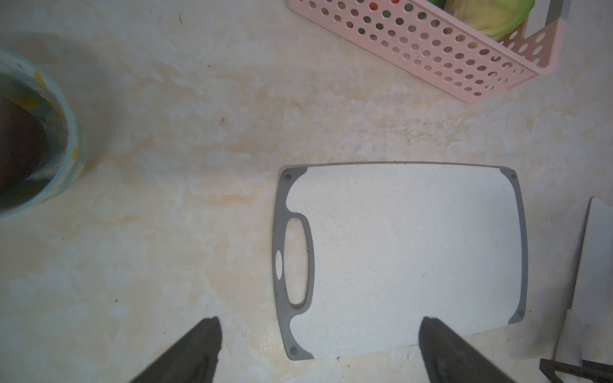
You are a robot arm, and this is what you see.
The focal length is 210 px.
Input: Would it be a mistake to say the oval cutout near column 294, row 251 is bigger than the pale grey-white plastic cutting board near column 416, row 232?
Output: Yes.
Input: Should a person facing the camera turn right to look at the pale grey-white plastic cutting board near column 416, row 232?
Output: No.
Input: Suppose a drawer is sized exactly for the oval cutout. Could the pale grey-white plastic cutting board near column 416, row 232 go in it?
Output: No.
